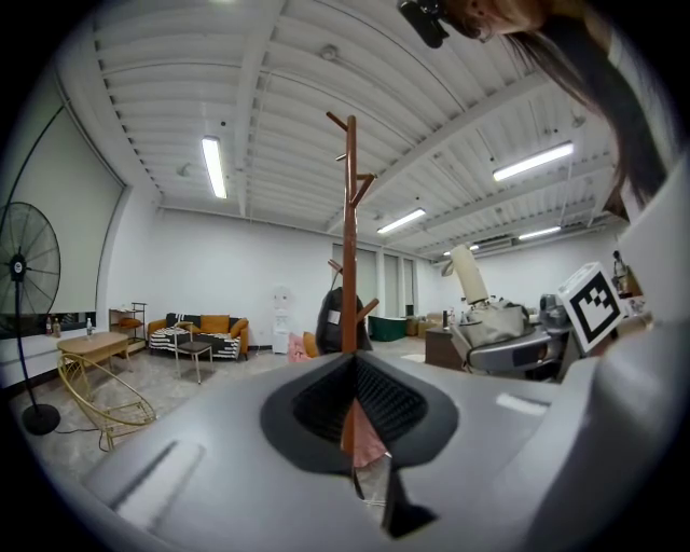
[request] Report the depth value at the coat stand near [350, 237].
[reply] 0.377m.
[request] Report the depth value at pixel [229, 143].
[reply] 1.402m.
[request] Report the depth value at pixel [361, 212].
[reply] 3.195m.
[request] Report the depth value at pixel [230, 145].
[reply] 1.420m.
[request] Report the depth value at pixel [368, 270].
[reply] 4.430m.
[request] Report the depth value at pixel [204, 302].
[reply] 2.426m.
